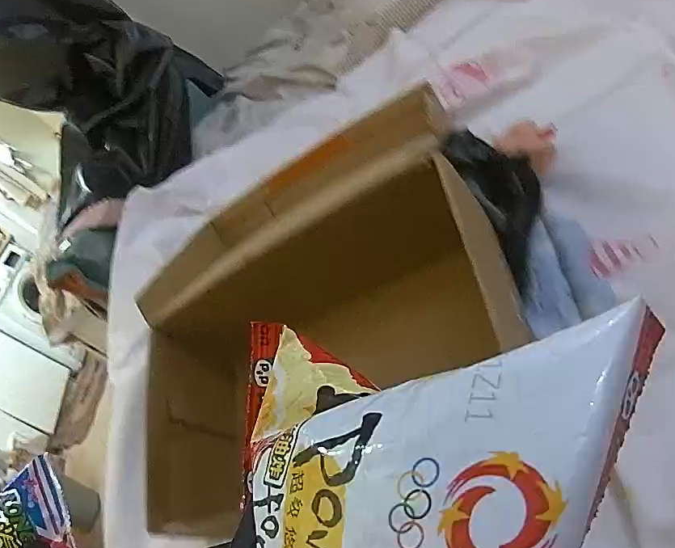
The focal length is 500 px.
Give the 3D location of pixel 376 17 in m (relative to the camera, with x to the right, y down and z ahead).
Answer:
(0.066, -0.494, 0.857)

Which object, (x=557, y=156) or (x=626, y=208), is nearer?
(x=626, y=208)

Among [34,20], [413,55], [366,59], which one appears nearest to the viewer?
[413,55]

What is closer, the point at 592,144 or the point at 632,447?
the point at 632,447

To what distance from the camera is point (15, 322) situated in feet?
8.23

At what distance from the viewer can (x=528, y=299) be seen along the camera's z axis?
1.123 ft

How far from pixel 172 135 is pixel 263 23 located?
88.7 centimetres

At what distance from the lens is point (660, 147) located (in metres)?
0.31

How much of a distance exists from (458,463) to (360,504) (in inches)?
0.73

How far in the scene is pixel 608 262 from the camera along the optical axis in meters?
0.30

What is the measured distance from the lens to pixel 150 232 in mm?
741

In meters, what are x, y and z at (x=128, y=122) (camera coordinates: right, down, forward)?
(-0.415, -0.321, 0.914)

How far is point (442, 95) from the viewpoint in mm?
563

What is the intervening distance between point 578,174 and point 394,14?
2.064 feet

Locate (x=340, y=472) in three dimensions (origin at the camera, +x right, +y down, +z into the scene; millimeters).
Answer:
(0, 33, 79)

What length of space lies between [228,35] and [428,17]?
97.9 cm

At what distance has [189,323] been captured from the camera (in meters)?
0.41

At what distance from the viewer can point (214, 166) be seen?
839mm

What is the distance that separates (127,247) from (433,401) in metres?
0.73

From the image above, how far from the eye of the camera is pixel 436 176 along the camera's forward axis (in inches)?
12.32

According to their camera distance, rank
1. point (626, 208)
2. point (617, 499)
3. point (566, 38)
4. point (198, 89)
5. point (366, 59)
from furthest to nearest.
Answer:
point (198, 89), point (366, 59), point (566, 38), point (626, 208), point (617, 499)

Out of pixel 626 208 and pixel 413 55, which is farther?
pixel 413 55

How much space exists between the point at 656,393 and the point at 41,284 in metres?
1.14
